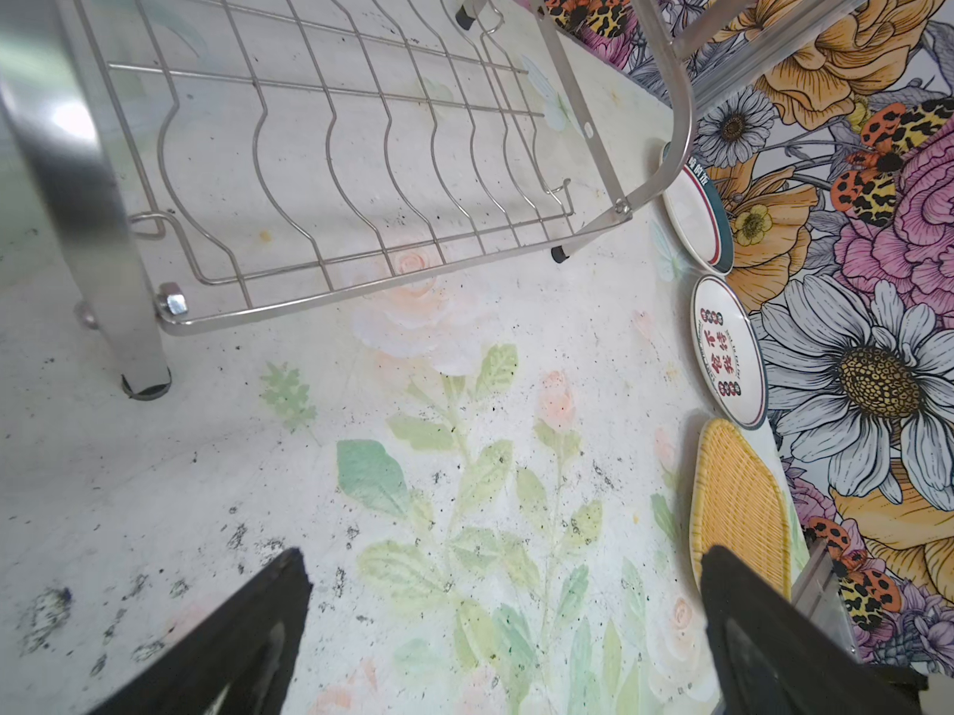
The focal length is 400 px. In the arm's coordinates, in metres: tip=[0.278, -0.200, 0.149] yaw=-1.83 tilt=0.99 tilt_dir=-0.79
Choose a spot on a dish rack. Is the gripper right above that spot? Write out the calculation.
Dish rack: pixel (463, 207)
Spot straight below the gripper: (331, 531)
Error right in the picture ≈ 0.071 m
Error up in the picture ≈ 0.220 m
Picture right, in the arm's axes = (cos(yaw), sin(yaw)) = (cos(-1.83), sin(-1.83)) = (-0.256, -0.967)
Picture up, in the arm's axes = (-sin(yaw), cos(yaw)) = (0.967, -0.256)
Move = error right × picture right + error up × picture up = 0.071 × (-0.256, -0.967) + 0.220 × (0.967, -0.256) = (0.195, -0.125) m
New position = tip + move = (0.278, -0.200) + (0.195, -0.125) = (0.473, -0.325) m
Distance to move = √(0.195² + (-0.125)²) = 0.232 m
Lined up (within 0.02 m)? 0.232 ≥ 0.02, so no
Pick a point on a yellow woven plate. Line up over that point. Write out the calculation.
Yellow woven plate: pixel (737, 519)
Spot straight below the gripper: (331, 531)
Error right in the picture ≈ 0.426 m
Error up in the picture ≈ -0.008 m (as if seen from straight overhead; perspective puts the point's pixel above the landing spot)
Picture right, in the arm's axes = (cos(yaw), sin(yaw)) = (cos(-1.83), sin(-1.83)) = (-0.256, -0.967)
Picture up, in the arm's axes = (-sin(yaw), cos(yaw)) = (0.967, -0.256)
Move = error right × picture right + error up × picture up = 0.426 × (-0.256, -0.967) + (-0.008) × (0.967, -0.256) = (-0.117, -0.410) m
New position = tip + move = (0.278, -0.200) + (-0.117, -0.410) = (0.161, -0.610) m
Distance to move = √((-0.117)² + (-0.410)²) = 0.426 m
Lined up before moving (within 0.02 m)? 0.426 ≥ 0.02, so no
